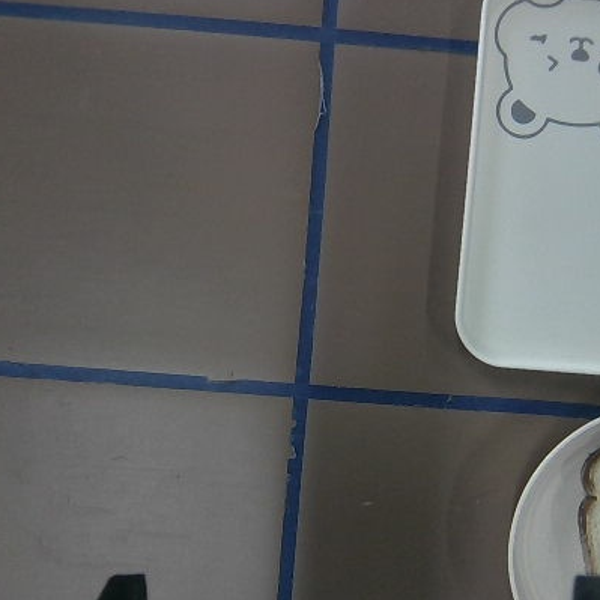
Prompt: Where does the plate @ (545, 558) sit laterally compared with the fingertips in metres? Answer in JSON. Use signs: + is left.
Response: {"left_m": -0.151}

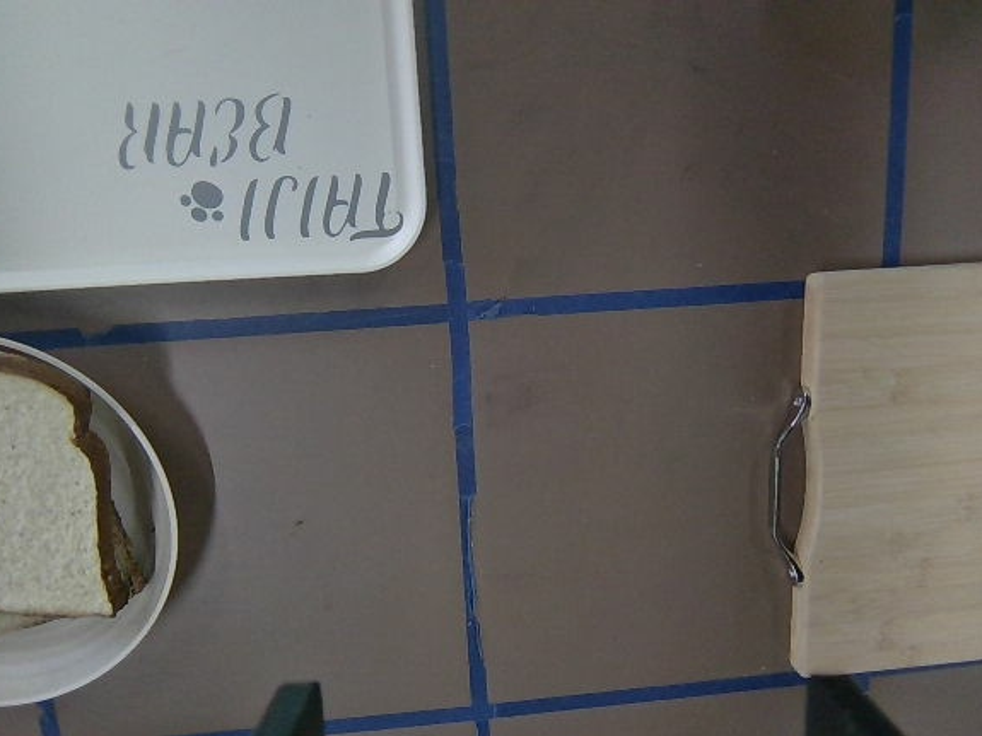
Prompt: Where does the plate @ (43, 661) sit laterally compared with the fingertips in metres? Answer in JSON. Positive means left.
Response: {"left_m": 0.261}

